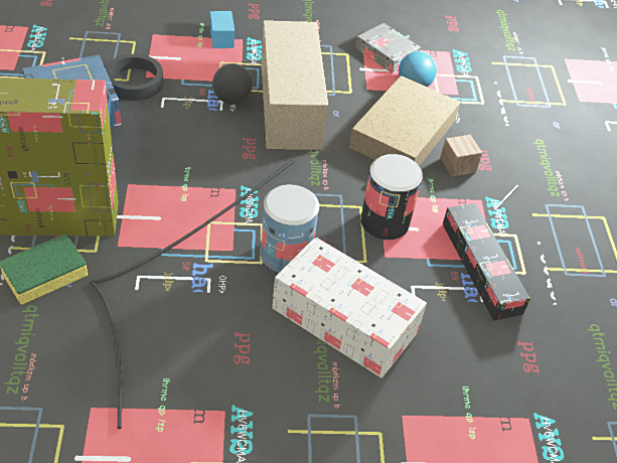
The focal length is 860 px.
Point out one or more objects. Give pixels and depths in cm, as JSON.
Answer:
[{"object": "box", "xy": [386, 46], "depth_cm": 153.8}, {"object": "can", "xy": [391, 196], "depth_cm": 119.3}]

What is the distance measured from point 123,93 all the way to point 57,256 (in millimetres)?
367

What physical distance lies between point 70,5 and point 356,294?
0.852 metres

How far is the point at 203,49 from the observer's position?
153.2cm

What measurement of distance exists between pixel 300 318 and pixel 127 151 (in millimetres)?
417

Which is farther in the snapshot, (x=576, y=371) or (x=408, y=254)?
(x=408, y=254)

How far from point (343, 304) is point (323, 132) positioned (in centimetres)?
36.2

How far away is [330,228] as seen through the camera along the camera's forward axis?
1.270 metres

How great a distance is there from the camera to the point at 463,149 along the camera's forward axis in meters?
1.347

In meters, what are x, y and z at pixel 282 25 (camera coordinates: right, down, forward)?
(-0.044, -0.344, 1.442)

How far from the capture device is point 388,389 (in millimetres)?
1095

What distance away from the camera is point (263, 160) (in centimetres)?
135.5

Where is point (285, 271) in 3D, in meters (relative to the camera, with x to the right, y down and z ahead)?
(-0.030, 0.052, 1.121)

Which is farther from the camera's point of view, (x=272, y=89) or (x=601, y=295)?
(x=272, y=89)

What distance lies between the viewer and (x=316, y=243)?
115.8 cm

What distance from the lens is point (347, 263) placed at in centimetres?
113.9

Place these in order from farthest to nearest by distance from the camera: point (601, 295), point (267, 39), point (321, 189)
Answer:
point (267, 39)
point (321, 189)
point (601, 295)

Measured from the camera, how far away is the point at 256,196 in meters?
1.301
